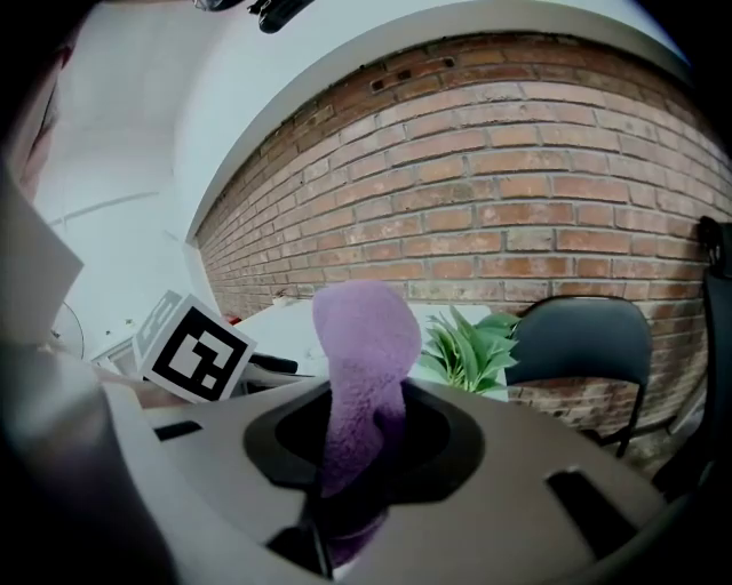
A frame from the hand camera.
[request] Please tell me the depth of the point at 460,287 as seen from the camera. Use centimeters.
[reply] about 40 cm
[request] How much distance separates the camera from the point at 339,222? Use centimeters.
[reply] about 50 cm
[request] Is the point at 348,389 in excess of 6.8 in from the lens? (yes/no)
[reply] no
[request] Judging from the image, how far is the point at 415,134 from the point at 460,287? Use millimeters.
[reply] about 391 mm
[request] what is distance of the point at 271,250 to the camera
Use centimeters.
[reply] about 73 cm
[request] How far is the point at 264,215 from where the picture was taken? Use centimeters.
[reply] about 67 cm
